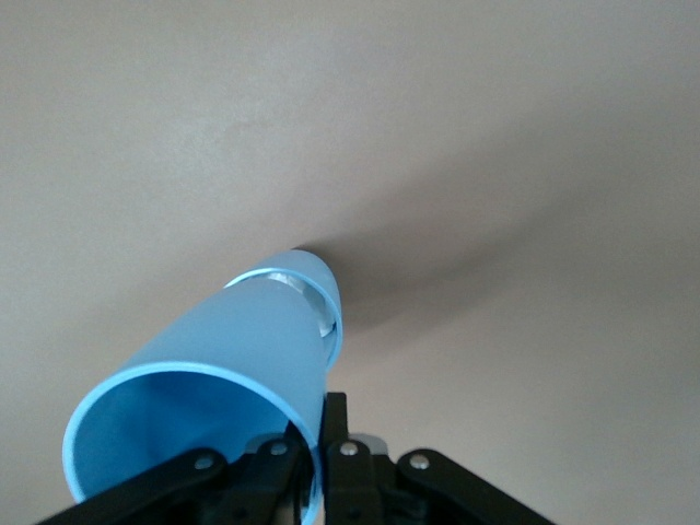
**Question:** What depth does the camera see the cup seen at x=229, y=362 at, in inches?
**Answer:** 4.7 in

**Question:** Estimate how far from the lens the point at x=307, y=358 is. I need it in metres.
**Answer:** 0.153 m

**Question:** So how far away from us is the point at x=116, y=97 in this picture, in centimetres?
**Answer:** 31.4 cm

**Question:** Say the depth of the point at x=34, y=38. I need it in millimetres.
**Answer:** 305 mm

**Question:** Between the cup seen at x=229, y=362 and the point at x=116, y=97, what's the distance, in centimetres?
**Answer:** 28.5 cm

